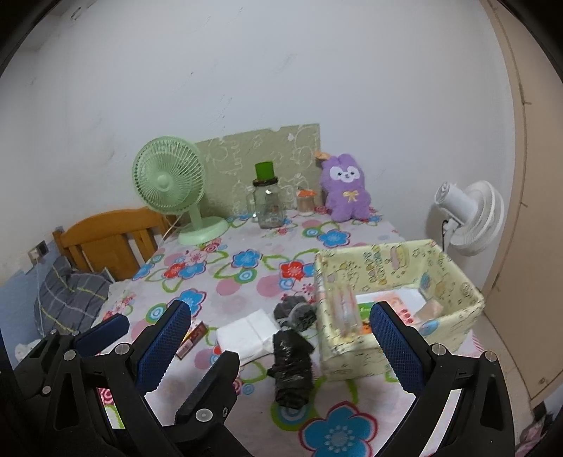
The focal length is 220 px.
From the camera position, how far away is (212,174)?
69.7 cm

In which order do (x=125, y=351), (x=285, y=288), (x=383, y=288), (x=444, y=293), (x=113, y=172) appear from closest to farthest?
(x=125, y=351), (x=444, y=293), (x=383, y=288), (x=285, y=288), (x=113, y=172)

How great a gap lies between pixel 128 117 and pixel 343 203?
83.3 centimetres

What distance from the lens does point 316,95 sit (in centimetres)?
56.5

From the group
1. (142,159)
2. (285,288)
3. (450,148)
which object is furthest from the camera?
(450,148)

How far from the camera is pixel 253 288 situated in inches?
15.96

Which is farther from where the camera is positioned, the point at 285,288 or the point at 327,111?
the point at 327,111

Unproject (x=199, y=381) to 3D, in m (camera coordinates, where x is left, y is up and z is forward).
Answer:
(0.110, -0.192, 0.237)

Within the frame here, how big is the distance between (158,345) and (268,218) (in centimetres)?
55.0

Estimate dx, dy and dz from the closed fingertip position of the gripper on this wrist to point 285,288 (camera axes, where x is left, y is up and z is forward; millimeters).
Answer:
(-10, -51, 266)

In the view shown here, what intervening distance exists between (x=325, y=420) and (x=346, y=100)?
777mm

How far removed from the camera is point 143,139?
619mm

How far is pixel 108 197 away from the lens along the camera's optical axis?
0.72m

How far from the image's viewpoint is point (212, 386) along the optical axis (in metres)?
0.08

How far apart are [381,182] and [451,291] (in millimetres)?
567

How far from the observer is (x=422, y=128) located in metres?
0.58

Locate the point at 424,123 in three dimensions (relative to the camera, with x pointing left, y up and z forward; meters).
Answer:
(-0.529, 0.430, 0.572)

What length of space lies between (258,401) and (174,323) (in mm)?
196

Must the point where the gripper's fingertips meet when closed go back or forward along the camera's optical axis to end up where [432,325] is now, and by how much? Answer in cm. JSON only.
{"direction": "forward", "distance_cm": 3.0}

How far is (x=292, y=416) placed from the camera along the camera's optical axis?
0.19 meters

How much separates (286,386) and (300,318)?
10.8cm

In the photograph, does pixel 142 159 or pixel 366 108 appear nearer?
pixel 142 159

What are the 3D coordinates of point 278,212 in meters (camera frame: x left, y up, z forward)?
(0.002, 0.080, 0.615)

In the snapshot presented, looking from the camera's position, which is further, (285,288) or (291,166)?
(291,166)

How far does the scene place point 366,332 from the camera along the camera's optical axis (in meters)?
0.24

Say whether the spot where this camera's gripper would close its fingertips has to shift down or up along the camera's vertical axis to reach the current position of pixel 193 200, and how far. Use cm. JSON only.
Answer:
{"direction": "up", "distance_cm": 14.4}

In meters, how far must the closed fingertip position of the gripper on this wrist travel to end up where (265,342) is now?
0.16
